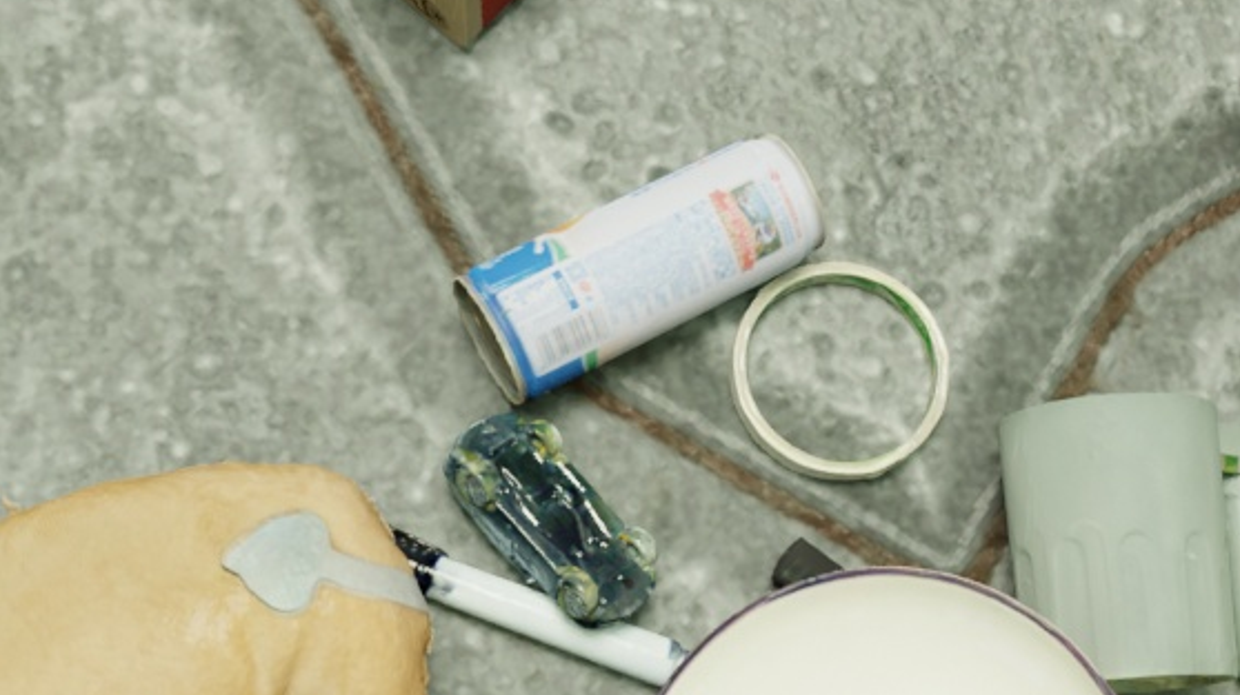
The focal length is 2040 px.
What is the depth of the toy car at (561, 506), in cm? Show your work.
Edges: (472, 425), (635, 617)
True size across the view ≈ 9.1 cm
Size in pixels = √((635 - 472)² + (617 - 425)²) = 252 px
Distance from the camera = focal length × true size / size in pixels = 2040 × 9.1 / 252 = 73.7 cm
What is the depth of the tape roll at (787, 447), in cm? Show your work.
Edges: (840, 260), (840, 482)
True size across the view ≈ 8.7 cm
Size in pixels = 482 - 260 = 222 px
Distance from the camera = focal length × true size / size in pixels = 2040 × 8.7 / 222 = 79.9 cm
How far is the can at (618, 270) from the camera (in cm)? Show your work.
Edges: (476, 347), (812, 180)
True size across the view ≈ 14.1 cm
Size in pixels = √((812 - 476)² + (347 - 180)²) = 375 px
Distance from the camera = focal length × true size / size in pixels = 2040 × 14.1 / 375 = 76.7 cm
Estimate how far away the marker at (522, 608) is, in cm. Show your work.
Edges: (393, 540), (682, 657)
True size across the view ≈ 11.4 cm
Size in pixels = √((682 - 393)² + (657 - 540)²) = 312 px
Distance from the camera = focal length × true size / size in pixels = 2040 × 11.4 / 312 = 74.5 cm
